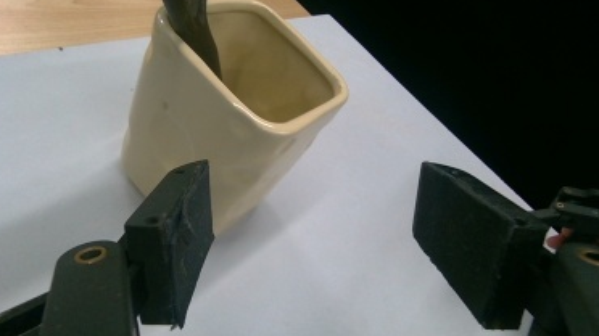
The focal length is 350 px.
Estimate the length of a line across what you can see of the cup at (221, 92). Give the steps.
Real size ≈ 12.8 cm
Opposite edges: (140, 190), (282, 20)
Apparent size = √((282 − 140)² + (190 − 20)²) = 222 px
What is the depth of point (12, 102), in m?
0.214
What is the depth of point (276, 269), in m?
0.235
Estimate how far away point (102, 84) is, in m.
0.255
